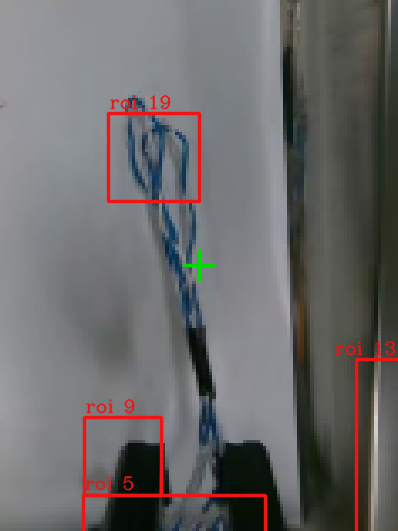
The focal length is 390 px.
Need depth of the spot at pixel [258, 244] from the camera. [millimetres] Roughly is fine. approx. 117 millimeters
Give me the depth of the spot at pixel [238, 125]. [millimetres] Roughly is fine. approx. 106 millimeters
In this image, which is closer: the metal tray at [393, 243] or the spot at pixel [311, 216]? the metal tray at [393, 243]
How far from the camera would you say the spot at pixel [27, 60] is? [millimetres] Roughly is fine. approx. 95 millimeters
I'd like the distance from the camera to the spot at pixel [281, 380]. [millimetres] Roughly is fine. approx. 133 millimeters
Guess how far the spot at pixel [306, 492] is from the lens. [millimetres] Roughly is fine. approx. 144 millimeters
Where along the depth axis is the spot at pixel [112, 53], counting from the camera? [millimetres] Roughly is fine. approx. 97 millimeters
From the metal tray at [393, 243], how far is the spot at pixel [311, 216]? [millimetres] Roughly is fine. approx. 27 millimeters
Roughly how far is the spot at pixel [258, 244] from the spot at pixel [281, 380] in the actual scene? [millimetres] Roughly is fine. approx. 49 millimeters
